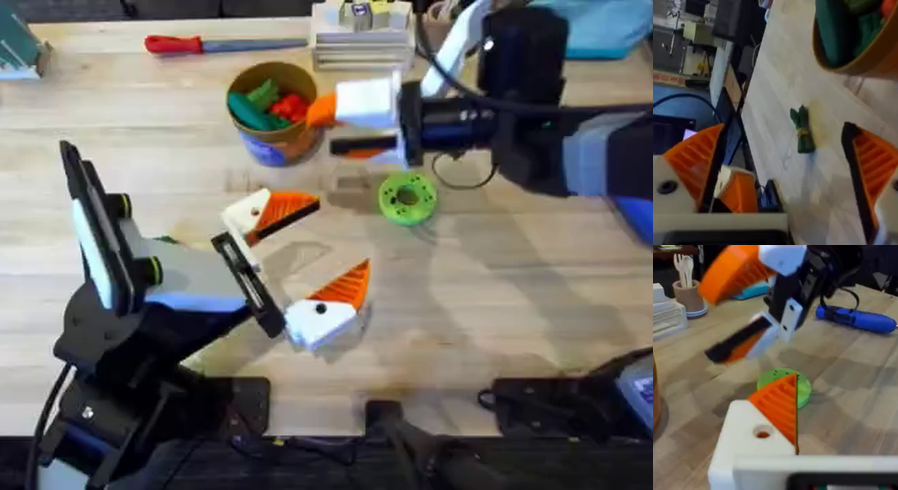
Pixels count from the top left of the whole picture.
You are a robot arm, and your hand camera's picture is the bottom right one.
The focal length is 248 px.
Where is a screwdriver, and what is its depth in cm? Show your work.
Position in the image: (856, 318)
Edge pixels: (815, 309), (896, 327)
Apparent size = sqrt((896 - 815)^2 + (327 - 309)^2) = 83 px
Real size ≈ 20.6 cm
Depth = focal length * real size / apparent size = 248 * 20.6 / 83 = 61.6 cm
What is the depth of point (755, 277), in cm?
22.9
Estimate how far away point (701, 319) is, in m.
0.58
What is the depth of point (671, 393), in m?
0.38
